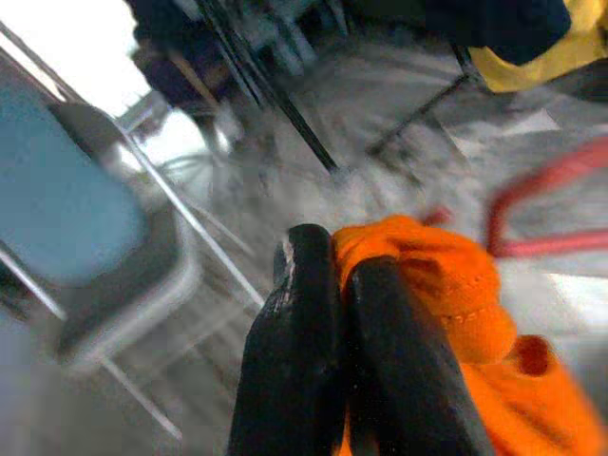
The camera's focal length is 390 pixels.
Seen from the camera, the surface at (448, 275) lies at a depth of 7.9 cm.
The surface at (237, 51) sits 111.9 cm from the camera.
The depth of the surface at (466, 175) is 103.8 cm.
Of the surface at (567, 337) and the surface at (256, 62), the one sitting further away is the surface at (256, 62).
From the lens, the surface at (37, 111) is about 79.0 cm away.
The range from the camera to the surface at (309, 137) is 114.9 cm.
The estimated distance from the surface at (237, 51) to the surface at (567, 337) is 108.6 cm.
